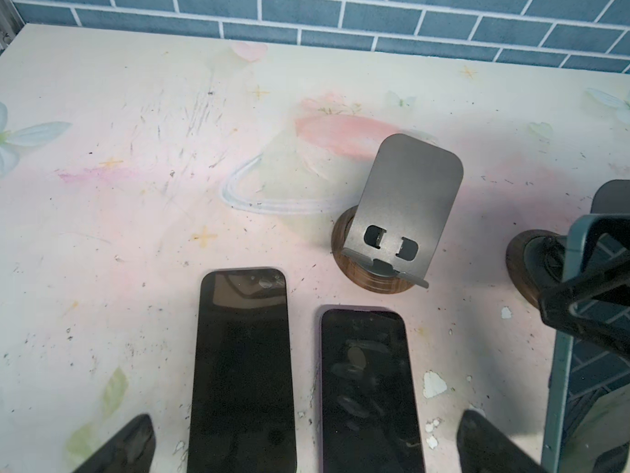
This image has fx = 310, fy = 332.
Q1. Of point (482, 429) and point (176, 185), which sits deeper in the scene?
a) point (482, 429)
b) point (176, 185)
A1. b

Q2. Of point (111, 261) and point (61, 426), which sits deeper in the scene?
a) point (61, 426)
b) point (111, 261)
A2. b

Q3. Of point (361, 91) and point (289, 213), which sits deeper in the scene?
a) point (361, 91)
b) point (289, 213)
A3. a

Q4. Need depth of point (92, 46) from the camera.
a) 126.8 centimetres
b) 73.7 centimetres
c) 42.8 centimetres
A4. c

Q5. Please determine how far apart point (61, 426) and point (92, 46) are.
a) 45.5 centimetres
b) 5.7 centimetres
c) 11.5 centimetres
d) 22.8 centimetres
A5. a

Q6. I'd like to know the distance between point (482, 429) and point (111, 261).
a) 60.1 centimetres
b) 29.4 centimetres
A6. b

